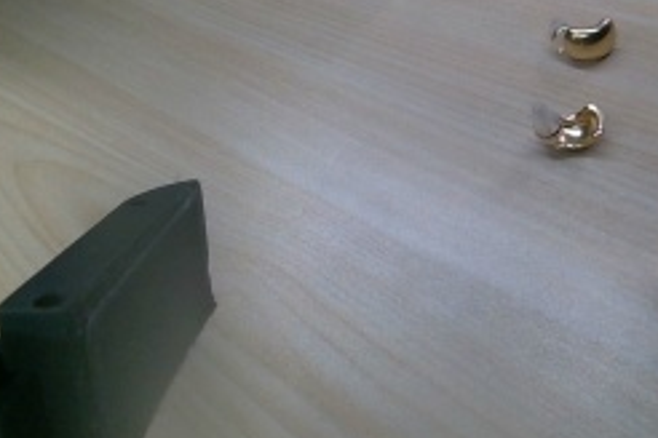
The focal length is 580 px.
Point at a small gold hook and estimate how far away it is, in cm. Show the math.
Pixel: (565, 132)
Edges: (536, 128), (603, 128)
Apparent span = 603 − 536 = 67 px
Actual span ≈ 1.6 cm
Distance = focal length × actual span ÷ apparent span = 580 × 1.6 ÷ 67 = 13.9 cm
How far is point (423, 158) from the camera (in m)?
0.144
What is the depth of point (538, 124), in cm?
13.1
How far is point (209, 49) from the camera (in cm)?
18.8
